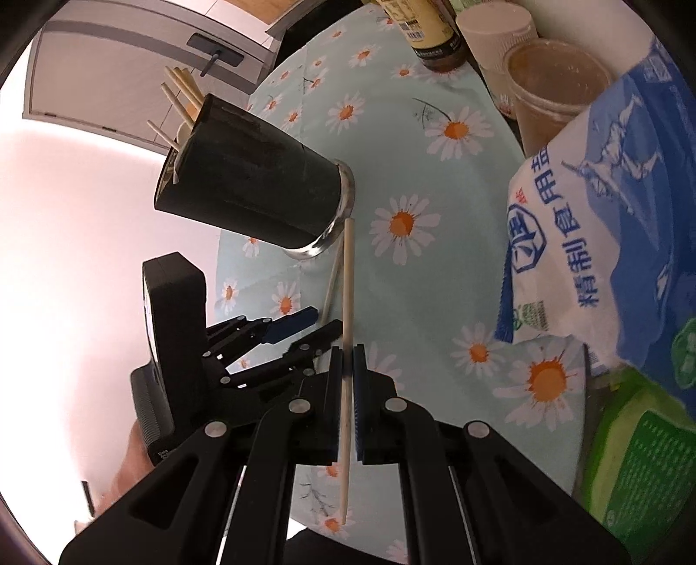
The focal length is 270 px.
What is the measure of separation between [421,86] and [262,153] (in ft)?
0.60

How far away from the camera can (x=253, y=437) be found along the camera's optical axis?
68mm

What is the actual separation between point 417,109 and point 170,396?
0.30 metres

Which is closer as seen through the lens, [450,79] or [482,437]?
[482,437]

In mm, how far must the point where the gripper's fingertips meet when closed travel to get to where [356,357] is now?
23

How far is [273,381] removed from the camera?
0.16 metres

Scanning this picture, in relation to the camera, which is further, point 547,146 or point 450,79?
point 450,79

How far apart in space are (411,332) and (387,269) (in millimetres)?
54

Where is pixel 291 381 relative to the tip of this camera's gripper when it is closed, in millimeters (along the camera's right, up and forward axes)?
(-34, -22, 29)

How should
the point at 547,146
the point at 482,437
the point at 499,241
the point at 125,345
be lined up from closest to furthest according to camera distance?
the point at 482,437
the point at 547,146
the point at 499,241
the point at 125,345

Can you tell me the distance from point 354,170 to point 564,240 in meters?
0.21

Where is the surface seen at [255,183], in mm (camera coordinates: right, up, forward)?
(-68, 79, 183)

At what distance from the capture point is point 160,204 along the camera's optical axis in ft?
0.53

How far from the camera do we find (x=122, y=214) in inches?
41.23

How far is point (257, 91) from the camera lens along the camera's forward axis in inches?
20.88

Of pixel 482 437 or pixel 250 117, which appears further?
pixel 250 117

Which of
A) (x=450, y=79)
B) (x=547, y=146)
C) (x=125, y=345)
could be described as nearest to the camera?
(x=547, y=146)

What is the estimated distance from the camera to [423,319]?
0.19 meters

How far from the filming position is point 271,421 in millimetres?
69

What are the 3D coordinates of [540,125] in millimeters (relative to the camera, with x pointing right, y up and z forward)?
(101, 84, 90)

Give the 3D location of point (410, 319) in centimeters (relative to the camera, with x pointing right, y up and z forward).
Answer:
(4.9, -2.4, 19.4)

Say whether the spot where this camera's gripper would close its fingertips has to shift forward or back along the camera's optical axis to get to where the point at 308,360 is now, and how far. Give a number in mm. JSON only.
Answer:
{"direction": "forward", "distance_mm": 51}

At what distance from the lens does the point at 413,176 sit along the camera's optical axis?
0.21 m

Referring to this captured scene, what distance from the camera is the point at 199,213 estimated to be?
185 millimetres

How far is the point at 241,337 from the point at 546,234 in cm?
22.6

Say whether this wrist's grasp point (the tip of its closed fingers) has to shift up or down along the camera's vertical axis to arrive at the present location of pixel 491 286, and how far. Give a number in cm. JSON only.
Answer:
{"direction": "up", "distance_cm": 3.8}

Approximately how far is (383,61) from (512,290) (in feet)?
1.07
